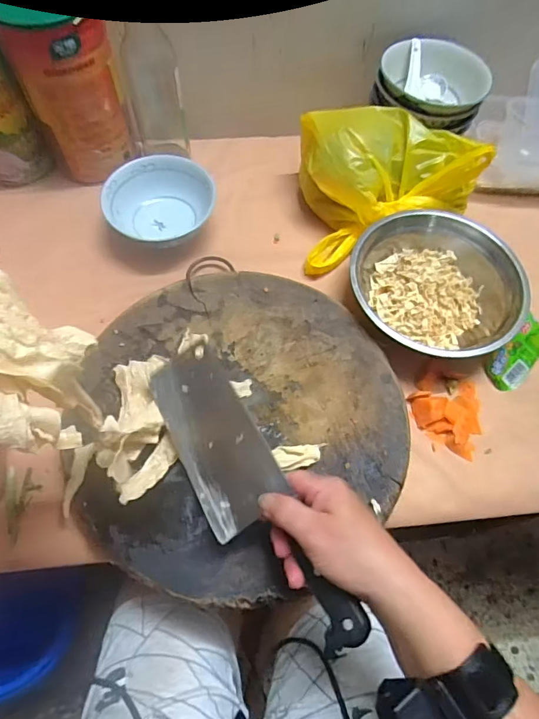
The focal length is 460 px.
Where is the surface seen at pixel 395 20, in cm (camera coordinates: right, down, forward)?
(18.1, -48.8, 66.0)

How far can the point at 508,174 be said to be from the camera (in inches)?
27.36

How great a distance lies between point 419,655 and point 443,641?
0.069 ft

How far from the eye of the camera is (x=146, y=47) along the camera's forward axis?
22.46 inches

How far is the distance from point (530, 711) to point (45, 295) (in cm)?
62.0

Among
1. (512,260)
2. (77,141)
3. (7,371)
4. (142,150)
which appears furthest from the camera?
(142,150)

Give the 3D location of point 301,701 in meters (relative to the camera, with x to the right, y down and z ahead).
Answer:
(0.032, 0.340, 0.456)

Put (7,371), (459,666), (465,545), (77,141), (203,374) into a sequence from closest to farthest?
(7,371) → (459,666) → (203,374) → (77,141) → (465,545)

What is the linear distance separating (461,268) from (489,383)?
0.549 feet

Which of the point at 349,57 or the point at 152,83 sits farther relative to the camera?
the point at 349,57

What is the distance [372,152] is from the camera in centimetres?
57.7

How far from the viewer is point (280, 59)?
69.7 centimetres

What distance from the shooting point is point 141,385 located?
19.30 inches

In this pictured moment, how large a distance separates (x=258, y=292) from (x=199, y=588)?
0.327 metres

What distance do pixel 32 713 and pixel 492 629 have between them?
104.6 cm

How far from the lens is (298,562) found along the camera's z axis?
0.364 m

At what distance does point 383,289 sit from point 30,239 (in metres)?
0.484

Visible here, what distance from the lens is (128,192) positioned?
24.50 inches

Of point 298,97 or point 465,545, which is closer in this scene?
point 298,97

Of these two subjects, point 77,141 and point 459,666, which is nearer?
point 459,666

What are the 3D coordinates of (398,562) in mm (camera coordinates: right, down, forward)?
(94, 147, 333)

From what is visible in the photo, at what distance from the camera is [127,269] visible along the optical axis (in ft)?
2.063

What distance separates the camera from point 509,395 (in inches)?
21.70
